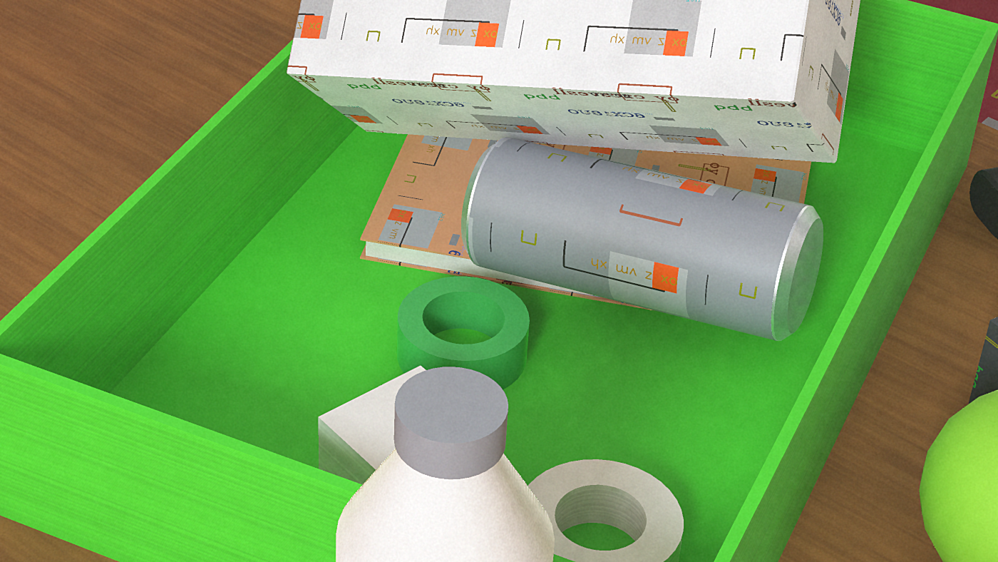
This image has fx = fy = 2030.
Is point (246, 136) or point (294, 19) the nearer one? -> Point (246, 136).
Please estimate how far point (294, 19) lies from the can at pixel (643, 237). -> 295 millimeters.
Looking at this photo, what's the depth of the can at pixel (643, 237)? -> 765 millimeters.
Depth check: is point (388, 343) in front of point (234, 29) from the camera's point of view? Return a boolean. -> True
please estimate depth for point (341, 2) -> 777 millimeters.
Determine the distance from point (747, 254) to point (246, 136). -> 209 millimeters.
